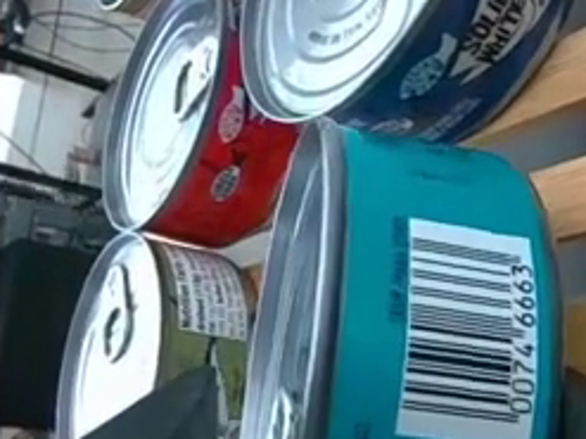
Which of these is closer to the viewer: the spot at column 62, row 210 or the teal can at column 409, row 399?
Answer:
the teal can at column 409, row 399
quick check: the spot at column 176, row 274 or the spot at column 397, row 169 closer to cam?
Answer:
the spot at column 397, row 169
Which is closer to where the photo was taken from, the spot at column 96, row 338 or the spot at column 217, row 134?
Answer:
the spot at column 217, row 134
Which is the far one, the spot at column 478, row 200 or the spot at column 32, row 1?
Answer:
the spot at column 32, row 1
